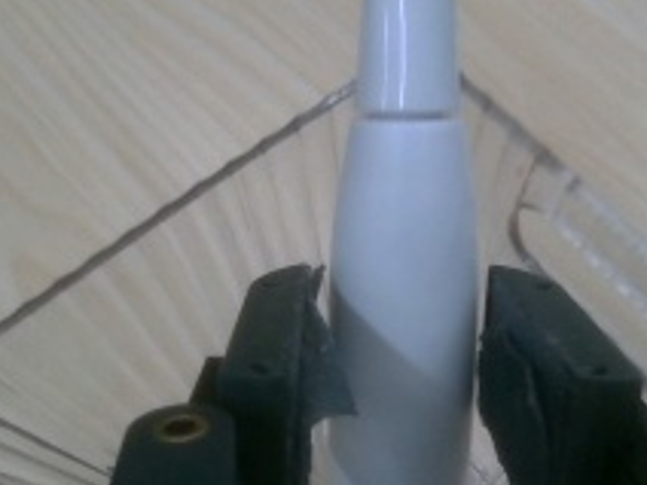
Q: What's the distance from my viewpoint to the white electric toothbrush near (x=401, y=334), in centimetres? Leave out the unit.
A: 8
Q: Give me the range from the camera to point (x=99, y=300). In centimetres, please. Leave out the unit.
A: 22
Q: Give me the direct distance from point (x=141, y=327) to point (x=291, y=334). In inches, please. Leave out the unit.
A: 6
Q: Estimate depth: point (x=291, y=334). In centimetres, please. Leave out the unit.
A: 8
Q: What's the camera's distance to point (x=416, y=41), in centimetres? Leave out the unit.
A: 8
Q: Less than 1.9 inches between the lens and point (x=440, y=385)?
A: No
